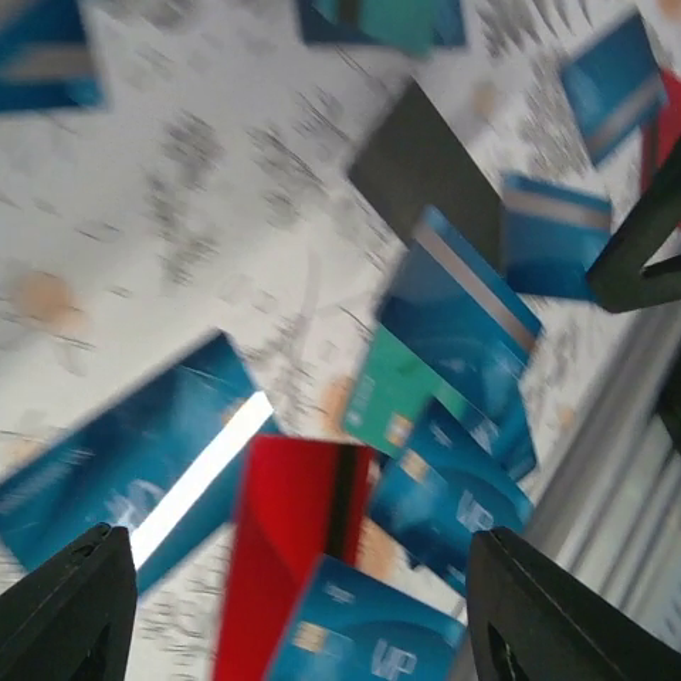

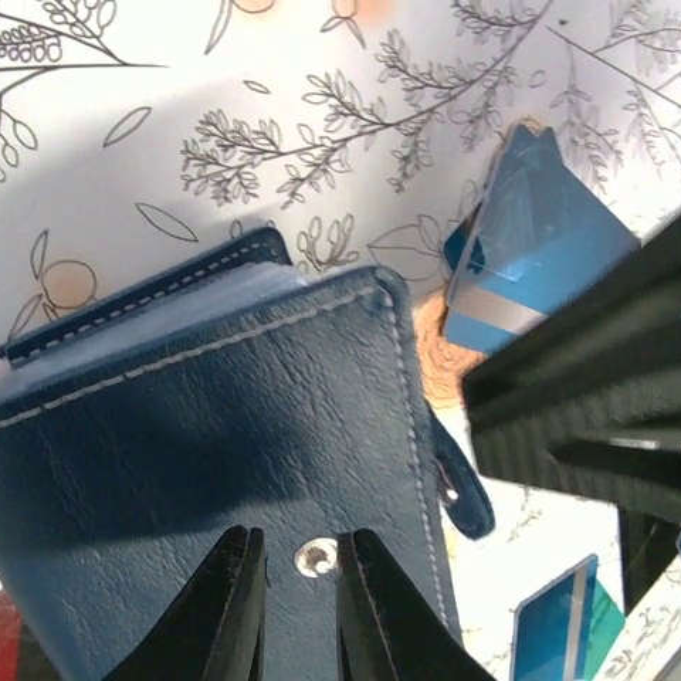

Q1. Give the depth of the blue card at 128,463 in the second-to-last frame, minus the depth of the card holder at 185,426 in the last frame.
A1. 8.3 cm.

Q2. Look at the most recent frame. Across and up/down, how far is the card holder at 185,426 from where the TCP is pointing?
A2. 1.8 cm to the left, then 2.0 cm up.

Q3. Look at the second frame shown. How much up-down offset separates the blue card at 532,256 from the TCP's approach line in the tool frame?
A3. 1.7 cm up.

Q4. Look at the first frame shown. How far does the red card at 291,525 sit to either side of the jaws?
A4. 0.3 cm to the left.

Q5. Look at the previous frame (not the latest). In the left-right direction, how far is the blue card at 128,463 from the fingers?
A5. 5.0 cm to the left.

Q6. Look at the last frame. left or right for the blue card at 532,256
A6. Right.

